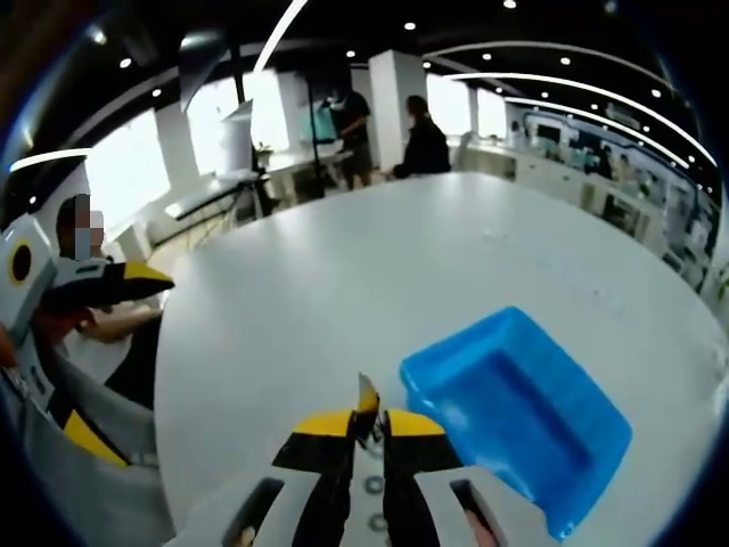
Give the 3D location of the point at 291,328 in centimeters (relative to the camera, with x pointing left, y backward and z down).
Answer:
(8.8, -26.9, 4.4)

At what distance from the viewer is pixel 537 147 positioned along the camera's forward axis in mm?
2902

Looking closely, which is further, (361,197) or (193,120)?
(193,120)

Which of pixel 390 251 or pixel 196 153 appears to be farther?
pixel 196 153

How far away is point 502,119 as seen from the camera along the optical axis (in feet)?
10.974

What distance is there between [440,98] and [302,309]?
4.450 m

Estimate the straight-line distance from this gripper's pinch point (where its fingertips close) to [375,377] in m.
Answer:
0.088

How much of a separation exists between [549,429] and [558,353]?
0.069 m

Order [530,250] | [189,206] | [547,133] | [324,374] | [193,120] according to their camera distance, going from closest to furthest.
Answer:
1. [324,374]
2. [530,250]
3. [189,206]
4. [193,120]
5. [547,133]

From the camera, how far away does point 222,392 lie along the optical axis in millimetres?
201

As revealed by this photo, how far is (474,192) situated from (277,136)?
3.325m

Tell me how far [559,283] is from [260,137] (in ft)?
12.210

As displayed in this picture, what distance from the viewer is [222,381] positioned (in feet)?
0.696

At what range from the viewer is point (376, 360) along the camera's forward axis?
226mm

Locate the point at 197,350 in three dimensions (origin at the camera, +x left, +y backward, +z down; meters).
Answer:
(0.215, -0.246, 0.076)

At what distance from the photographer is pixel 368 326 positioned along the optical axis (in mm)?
263

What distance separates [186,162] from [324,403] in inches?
148.45

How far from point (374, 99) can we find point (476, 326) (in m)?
3.678

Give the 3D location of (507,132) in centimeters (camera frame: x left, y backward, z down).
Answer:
(-271.0, -335.0, -304.5)

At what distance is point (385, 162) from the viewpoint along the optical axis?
10.519ft

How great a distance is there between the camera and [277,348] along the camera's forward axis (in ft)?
0.811

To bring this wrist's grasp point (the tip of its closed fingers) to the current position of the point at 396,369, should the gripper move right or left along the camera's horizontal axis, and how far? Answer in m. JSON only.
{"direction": "right", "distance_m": 0.024}

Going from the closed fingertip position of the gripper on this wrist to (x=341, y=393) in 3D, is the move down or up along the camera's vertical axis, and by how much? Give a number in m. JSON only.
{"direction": "down", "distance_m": 0.030}

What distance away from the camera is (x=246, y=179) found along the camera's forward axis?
555 mm

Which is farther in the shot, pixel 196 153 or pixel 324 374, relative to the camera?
pixel 196 153

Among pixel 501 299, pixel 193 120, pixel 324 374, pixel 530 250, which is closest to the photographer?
pixel 324 374

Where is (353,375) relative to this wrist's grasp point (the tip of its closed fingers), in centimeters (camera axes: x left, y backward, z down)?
(1.6, -8.9, 1.7)
